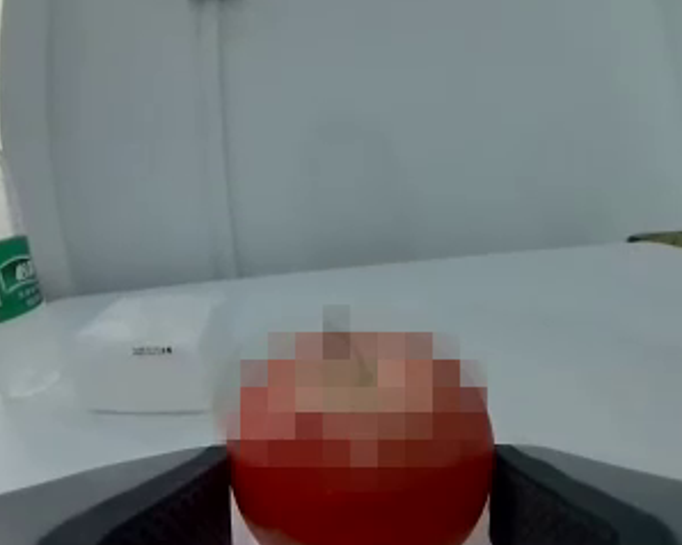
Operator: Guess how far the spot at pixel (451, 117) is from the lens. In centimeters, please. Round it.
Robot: 60 cm
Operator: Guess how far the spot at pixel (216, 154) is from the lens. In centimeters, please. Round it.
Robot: 53 cm
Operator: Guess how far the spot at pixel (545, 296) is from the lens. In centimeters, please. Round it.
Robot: 37 cm
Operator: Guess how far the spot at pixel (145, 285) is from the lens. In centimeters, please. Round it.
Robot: 55 cm
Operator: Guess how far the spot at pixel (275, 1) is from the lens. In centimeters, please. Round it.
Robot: 48 cm
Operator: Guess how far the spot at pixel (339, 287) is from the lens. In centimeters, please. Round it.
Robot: 46 cm
